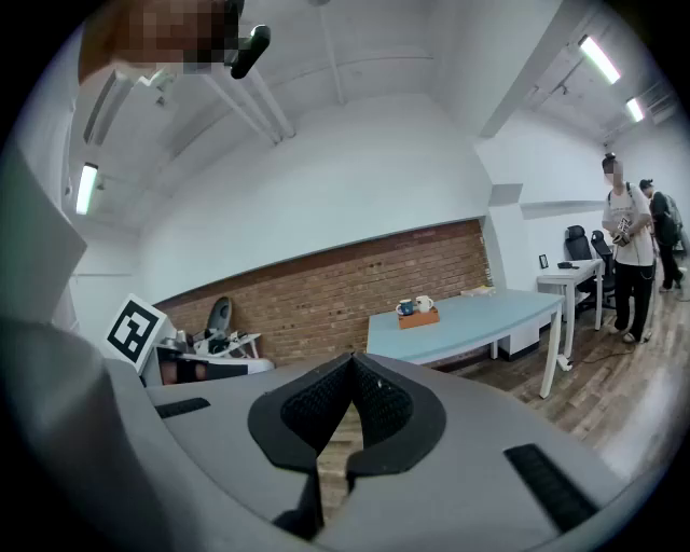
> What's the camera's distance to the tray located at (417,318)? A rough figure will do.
Depth: 91 centimeters.
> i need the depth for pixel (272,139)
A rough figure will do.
136 centimeters from the camera.
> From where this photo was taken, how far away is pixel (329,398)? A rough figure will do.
I'd estimate 8 centimeters.
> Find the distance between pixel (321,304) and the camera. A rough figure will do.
About 149 centimeters from the camera.
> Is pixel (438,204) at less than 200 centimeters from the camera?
yes
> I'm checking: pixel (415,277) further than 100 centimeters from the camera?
yes
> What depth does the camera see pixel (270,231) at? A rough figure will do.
That's 142 centimeters.
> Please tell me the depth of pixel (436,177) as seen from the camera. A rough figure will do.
The camera is 121 centimeters from pixel (436,177).
